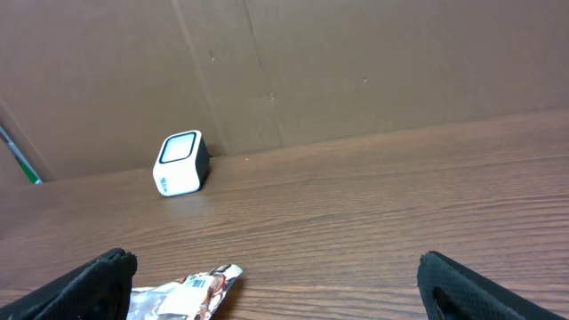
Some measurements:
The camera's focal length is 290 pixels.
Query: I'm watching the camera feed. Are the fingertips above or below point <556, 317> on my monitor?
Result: above
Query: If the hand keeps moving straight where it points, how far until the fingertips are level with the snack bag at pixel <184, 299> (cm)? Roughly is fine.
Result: 13
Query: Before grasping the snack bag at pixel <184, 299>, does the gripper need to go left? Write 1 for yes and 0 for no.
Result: 1
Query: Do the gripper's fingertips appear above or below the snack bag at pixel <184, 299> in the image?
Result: above
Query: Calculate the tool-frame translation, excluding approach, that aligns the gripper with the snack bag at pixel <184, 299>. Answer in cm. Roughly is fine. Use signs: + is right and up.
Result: -10, -18
